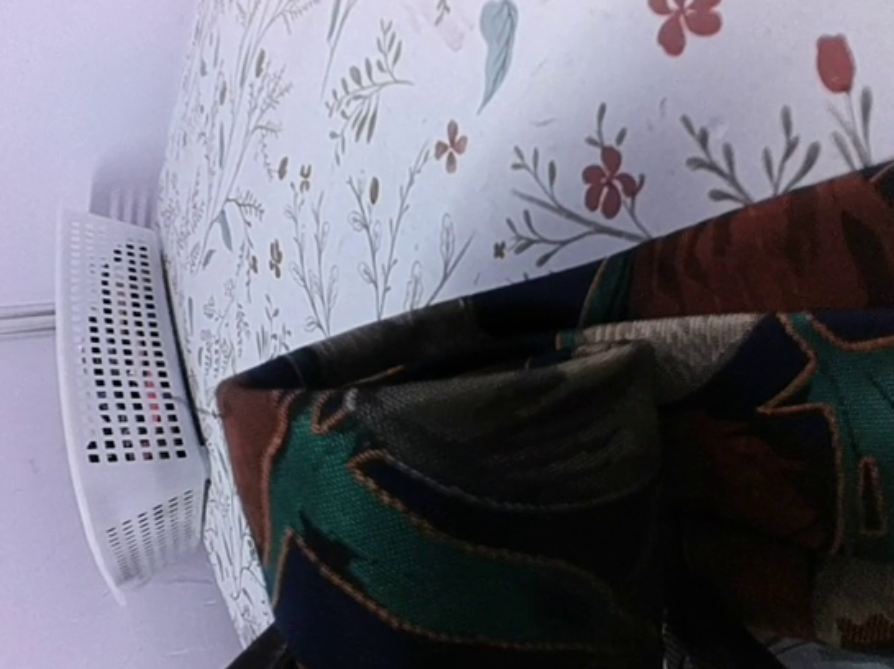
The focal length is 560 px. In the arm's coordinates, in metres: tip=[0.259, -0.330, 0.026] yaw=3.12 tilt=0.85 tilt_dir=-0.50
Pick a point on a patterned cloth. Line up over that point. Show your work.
Patterned cloth: pixel (519, 492)
Going straight down, the gripper lands at: (591, 565)
Error right in the image ≈ 0.028 m (measured parallel to the ground, though from here the point appears left of the landing spot)
Error up in the image ≈ 0.040 m
Image right, in the arm's axes = (cos(yaw), sin(yaw)) = (cos(3.12), sin(3.12)) = (-1.000, 0.022)
Image up, in the arm's axes = (-sin(yaw), cos(yaw)) = (-0.022, -1.000)
Move = error right × image right + error up × image up = 0.028 × (-1.000, 0.022) + 0.040 × (-0.022, -1.000) = (-0.029, -0.039) m
New position = tip + move = (0.259, -0.330) + (-0.029, -0.039) = (0.230, -0.369) m
Distance to move = √((-0.029)² + (-0.039)²) = 0.049 m
Lined up to begin with (within 0.02 m)? 0.049 ≥ 0.02, so no
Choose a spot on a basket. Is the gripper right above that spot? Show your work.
Basket: pixel (136, 456)
Going straight down, the gripper lands at: (591, 565)
Error right in the image ≈ -0.353 m
Error up in the image ≈ -0.060 m (measured parallel to the ground, though from here the point appears above the landing spot)
Image right, in the arm's axes = (cos(yaw), sin(yaw)) = (cos(3.12), sin(3.12)) = (-1.000, 0.022)
Image up, in the arm's axes = (-sin(yaw), cos(yaw)) = (-0.022, -1.000)
Move = error right × image right + error up × image up = -0.353 × (-1.000, 0.022) + (-0.060) × (-0.022, -1.000) = (0.354, 0.052) m
New position = tip + move = (0.259, -0.330) + (0.354, 0.052) = (0.613, -0.278) m
Distance to move = √(0.354² + 0.052²) = 0.358 m
Lined up (within 0.02 m)? 0.358 ≥ 0.02, so no
